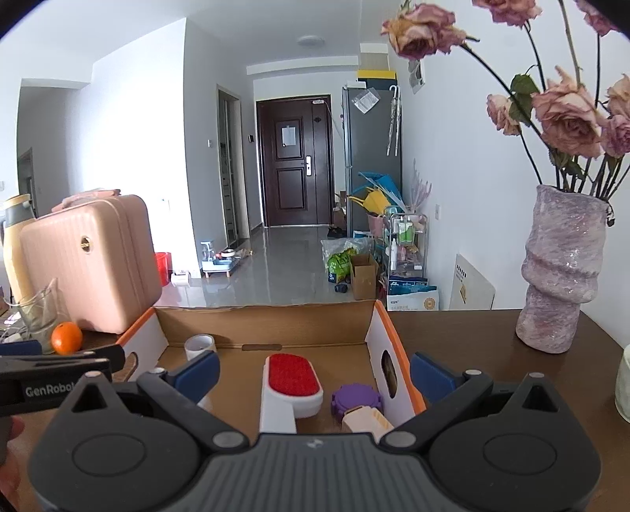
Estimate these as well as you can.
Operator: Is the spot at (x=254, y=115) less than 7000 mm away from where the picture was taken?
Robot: Yep
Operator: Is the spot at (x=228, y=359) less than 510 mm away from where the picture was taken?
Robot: Yep
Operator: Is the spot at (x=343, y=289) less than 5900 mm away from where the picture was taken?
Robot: Yep
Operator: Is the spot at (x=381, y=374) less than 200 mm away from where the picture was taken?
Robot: Nope
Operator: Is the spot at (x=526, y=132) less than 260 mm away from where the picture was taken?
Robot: Nope
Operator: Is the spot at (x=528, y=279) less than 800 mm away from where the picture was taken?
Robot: Yep
